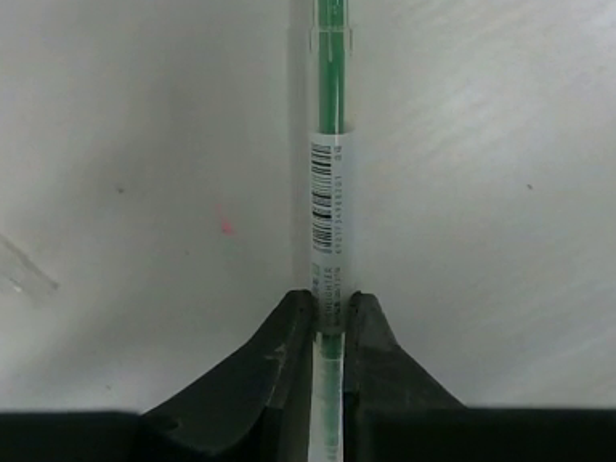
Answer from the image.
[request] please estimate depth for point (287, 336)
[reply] approximately 0.113 meters
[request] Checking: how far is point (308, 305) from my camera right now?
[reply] approximately 0.136 meters
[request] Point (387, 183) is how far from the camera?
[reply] approximately 0.146 meters
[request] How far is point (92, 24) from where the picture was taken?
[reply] approximately 0.128 meters
